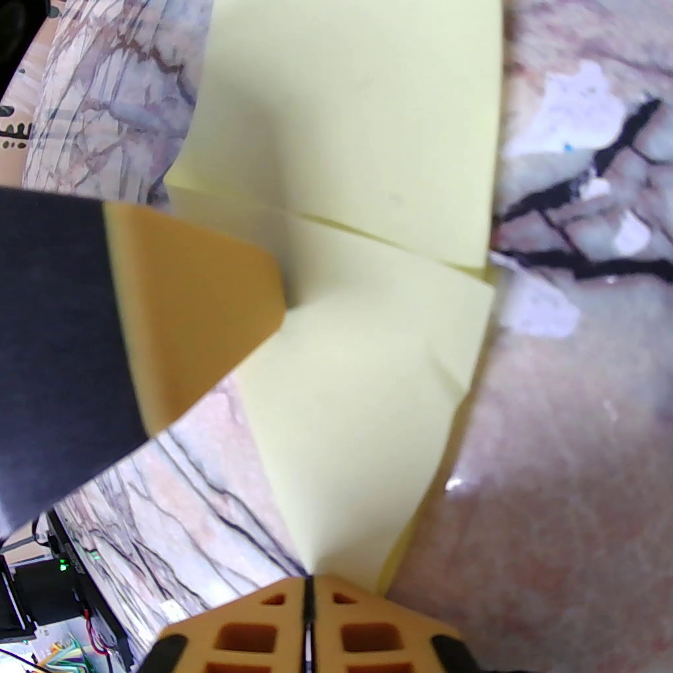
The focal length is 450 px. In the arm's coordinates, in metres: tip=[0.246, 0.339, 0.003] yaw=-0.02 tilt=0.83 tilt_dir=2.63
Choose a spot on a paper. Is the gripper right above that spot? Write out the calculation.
Paper: at (351, 113)
Going straight down, the gripper lands at: (330, 556)
Offset right in the picture ≈ 0.006 m
Offset up in the picture ≈ 0.093 m
Picture right, in the arm's axes = (cos(yaw), sin(yaw)) = (cos(-0.02), sin(-0.02)) = (1.000, -0.020)
Picture up, in the arm's axes = (-sin(yaw), cos(yaw)) = (0.020, 1.000)
Move = offset right × picture right + offset up × picture up = 0.006 × (1.000, -0.020) + 0.093 × (0.020, 1.000) = (0.008, 0.093) m
Target = tip + move = (0.246, 0.339) + (0.008, 0.093) = (0.254, 0.432) m
Length of the move = √(0.008² + 0.093²) = 0.093 m
Lined up (within 0.02 m)? 0.093 ≥ 0.02, so no
